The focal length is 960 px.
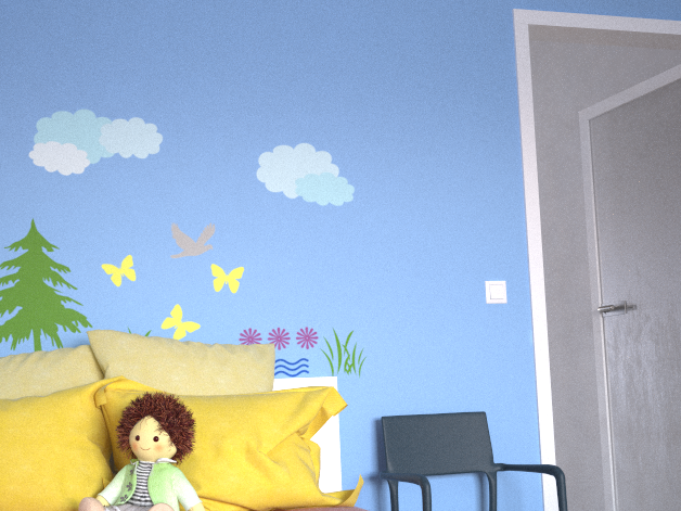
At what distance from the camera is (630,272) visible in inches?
175

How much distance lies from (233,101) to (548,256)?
2.71 meters

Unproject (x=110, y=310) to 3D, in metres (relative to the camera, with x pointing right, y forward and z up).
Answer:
(-0.73, 3.00, -0.17)

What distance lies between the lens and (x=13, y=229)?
294 cm

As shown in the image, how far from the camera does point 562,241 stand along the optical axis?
528cm

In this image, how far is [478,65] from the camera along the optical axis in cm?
354

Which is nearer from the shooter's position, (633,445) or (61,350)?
(61,350)

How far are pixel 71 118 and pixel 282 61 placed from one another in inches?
29.3

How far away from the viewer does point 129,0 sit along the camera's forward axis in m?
3.17

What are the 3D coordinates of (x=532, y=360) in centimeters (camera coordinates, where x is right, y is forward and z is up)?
(68, 344, -37)

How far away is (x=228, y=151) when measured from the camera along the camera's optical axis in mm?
3198

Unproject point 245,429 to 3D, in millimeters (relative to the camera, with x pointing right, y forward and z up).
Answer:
(-236, 2359, -431)

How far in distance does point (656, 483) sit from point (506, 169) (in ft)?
5.56

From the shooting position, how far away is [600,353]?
182 inches

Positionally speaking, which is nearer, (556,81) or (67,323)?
(67,323)

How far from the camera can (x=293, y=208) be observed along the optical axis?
10.6 ft

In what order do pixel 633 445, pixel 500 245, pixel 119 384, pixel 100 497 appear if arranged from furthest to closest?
pixel 633 445
pixel 500 245
pixel 119 384
pixel 100 497

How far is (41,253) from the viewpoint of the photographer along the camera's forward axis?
2.96m

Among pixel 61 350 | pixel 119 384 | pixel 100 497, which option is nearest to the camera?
pixel 100 497

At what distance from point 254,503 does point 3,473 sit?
0.60m

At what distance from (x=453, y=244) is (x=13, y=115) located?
1539 millimetres

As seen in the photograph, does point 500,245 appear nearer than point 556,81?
Yes

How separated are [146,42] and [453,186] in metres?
1.16
